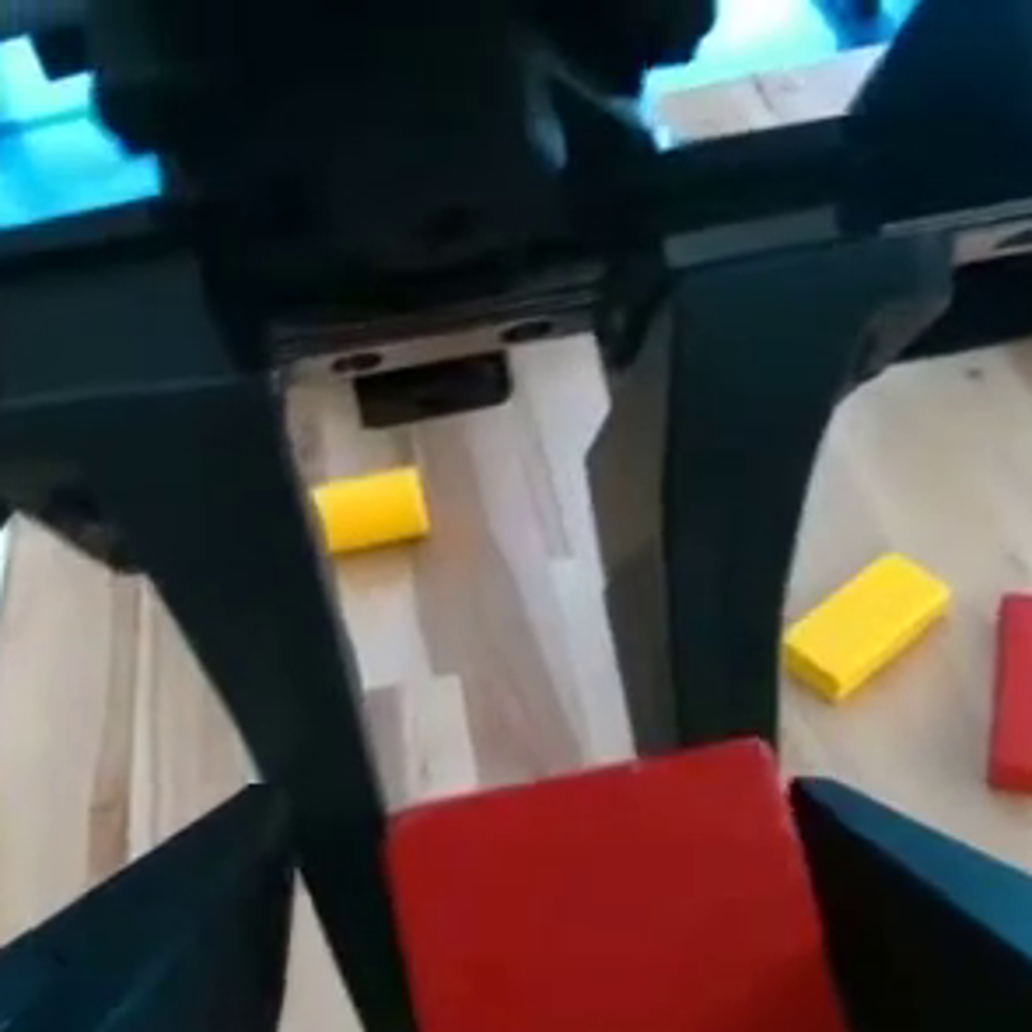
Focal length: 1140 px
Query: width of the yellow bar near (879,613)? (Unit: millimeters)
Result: 31 millimeters
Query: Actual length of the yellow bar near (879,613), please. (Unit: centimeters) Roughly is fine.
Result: 7 centimeters
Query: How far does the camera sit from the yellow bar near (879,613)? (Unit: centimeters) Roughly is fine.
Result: 42 centimeters
